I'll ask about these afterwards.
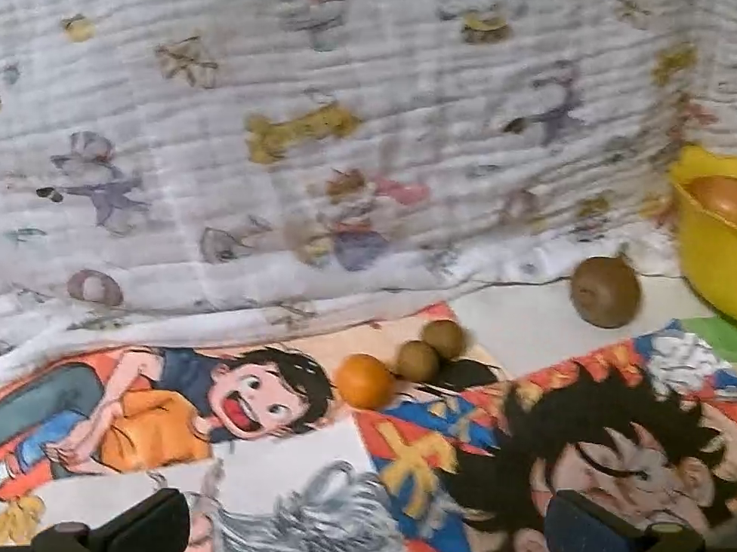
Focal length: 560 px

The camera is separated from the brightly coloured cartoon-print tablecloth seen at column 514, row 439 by 13 inches.
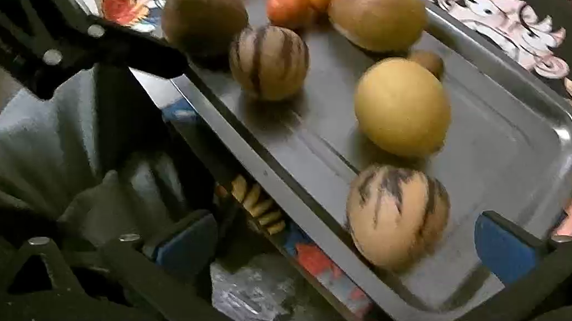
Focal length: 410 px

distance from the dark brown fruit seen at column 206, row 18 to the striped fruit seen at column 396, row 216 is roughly 7 inches
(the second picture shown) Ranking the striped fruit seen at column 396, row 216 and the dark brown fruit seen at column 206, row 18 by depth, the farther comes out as the dark brown fruit.
